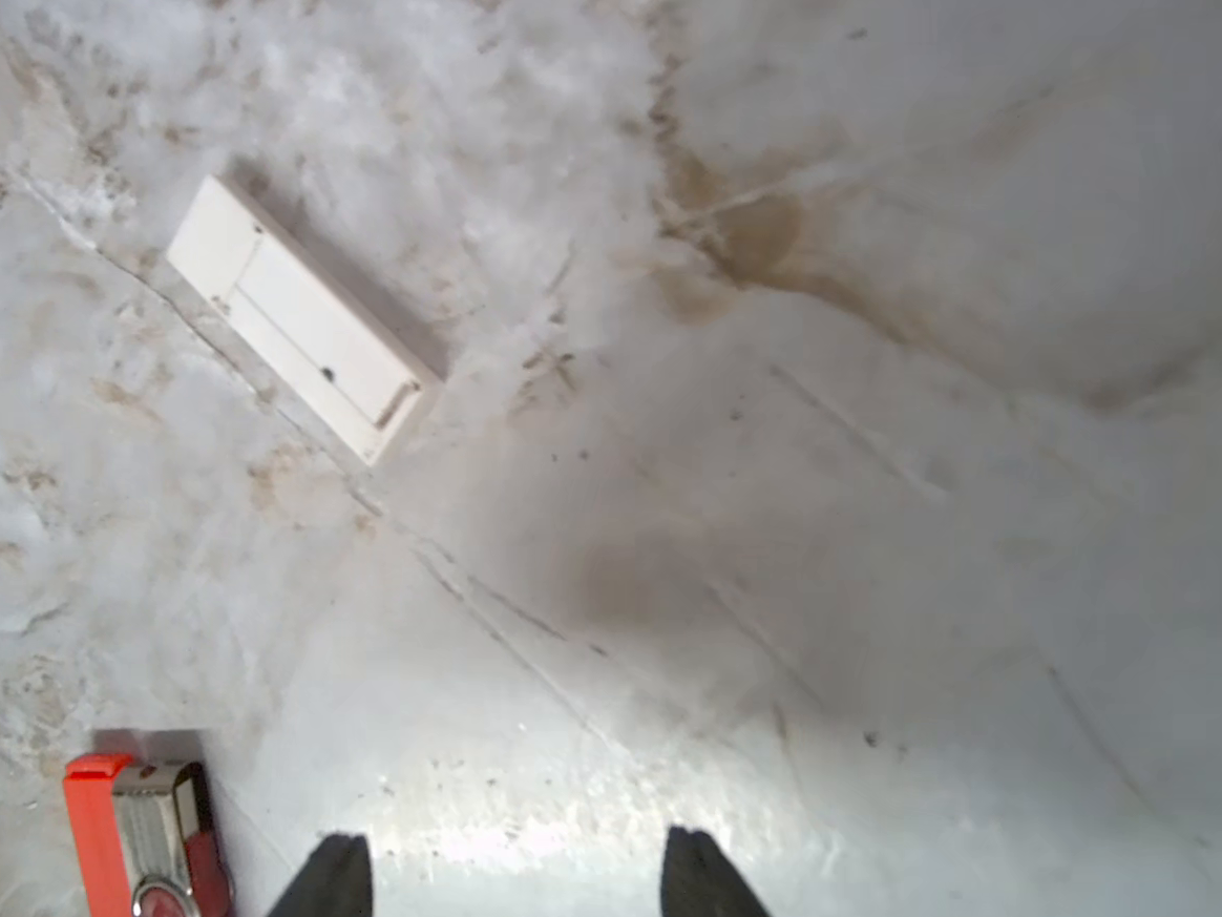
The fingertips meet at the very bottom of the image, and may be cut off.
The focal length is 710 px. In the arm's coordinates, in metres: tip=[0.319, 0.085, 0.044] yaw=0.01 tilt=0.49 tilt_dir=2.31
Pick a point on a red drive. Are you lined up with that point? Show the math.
Red drive: at (160, 893)
Going straight down, the gripper lands at: (586, 753)
Error right in the image ≈ -0.088 m
Error up in the image ≈ -0.039 m
Image right, in the arm's axes = (cos(yaw), sin(yaw)) = (cos(0.01), sin(0.01)) = (1.000, 0.010)
Image up, in the arm's axes = (-sin(yaw), cos(yaw)) = (-0.010, 1.000)
Move = error right · image right + error up · image up = -0.088 · (1.000, 0.010) + (-0.039) · (-0.010, 1.000) = (-0.088, -0.040) m
New position = tip + move = (0.319, 0.085) + (-0.088, -0.040) = (0.231, 0.045) m
Length of the move = √((-0.088)² + (-0.040)²) = 0.097 m
Lined up (within 0.02 m)? 0.097 ≥ 0.02, so no
